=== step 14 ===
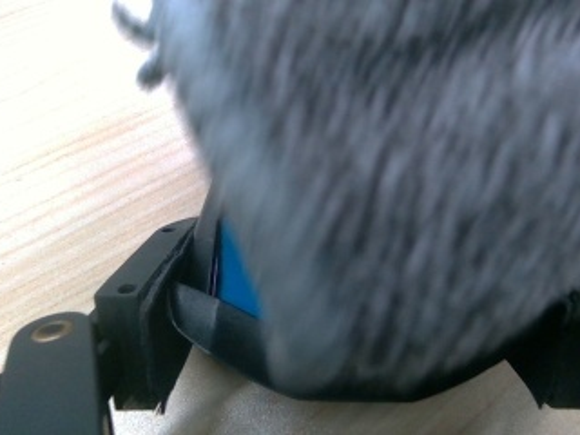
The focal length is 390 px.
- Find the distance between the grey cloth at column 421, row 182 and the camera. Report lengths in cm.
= 5.6
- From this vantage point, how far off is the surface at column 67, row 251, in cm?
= 11.5
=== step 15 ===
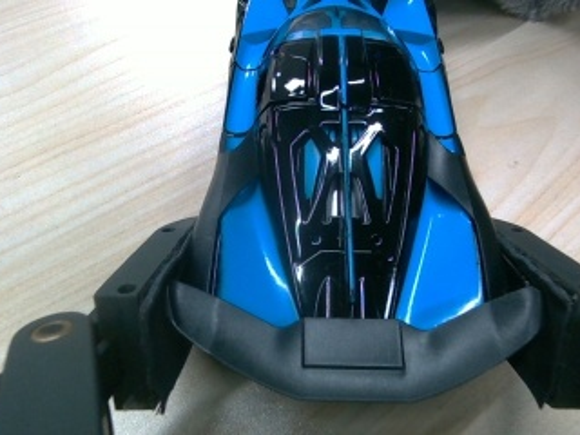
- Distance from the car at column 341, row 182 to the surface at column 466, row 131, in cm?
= 7.9
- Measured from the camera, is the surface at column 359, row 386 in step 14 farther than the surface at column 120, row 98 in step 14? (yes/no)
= No
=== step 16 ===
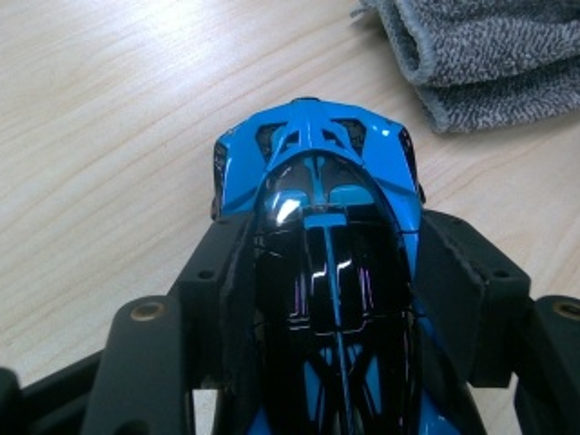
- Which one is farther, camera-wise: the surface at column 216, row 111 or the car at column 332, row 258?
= surface at column 216, row 111
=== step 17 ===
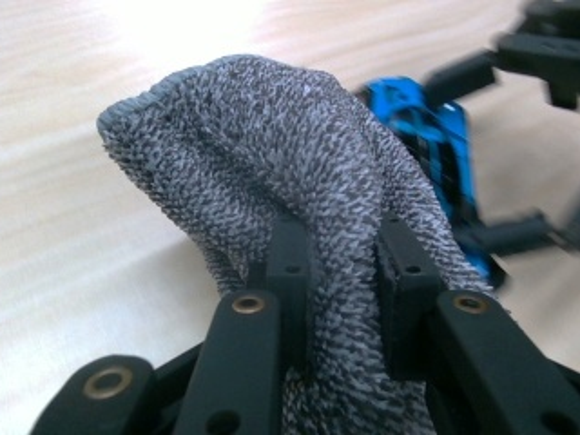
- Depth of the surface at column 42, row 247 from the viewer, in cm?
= 18.5
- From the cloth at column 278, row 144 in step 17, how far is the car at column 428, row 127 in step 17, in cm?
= 15.2
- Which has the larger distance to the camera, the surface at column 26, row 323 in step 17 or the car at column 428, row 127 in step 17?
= car at column 428, row 127 in step 17
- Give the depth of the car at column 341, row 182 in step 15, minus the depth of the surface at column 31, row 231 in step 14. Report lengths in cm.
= -4.1
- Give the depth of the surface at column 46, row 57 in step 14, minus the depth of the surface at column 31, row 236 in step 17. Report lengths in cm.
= -2.7
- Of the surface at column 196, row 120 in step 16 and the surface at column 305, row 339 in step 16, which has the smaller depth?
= surface at column 305, row 339 in step 16
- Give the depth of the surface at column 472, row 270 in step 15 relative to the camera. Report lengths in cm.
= 7.0
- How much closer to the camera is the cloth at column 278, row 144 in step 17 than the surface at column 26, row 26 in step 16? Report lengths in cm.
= 9.4
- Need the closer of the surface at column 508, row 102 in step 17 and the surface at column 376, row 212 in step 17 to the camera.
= surface at column 376, row 212 in step 17
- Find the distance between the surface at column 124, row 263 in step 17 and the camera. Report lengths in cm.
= 18.8
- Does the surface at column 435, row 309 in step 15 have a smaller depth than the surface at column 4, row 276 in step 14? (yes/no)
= Yes
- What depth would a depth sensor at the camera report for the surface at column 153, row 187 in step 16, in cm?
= 15.3
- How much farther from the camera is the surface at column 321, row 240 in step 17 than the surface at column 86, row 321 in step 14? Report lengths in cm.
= 3.1
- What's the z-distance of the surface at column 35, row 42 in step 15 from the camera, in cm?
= 16.1
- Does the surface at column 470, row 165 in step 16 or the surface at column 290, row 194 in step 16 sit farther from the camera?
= surface at column 470, row 165 in step 16
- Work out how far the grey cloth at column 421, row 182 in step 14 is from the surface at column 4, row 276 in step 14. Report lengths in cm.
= 11.5
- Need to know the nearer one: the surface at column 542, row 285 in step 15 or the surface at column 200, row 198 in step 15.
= surface at column 542, row 285 in step 15
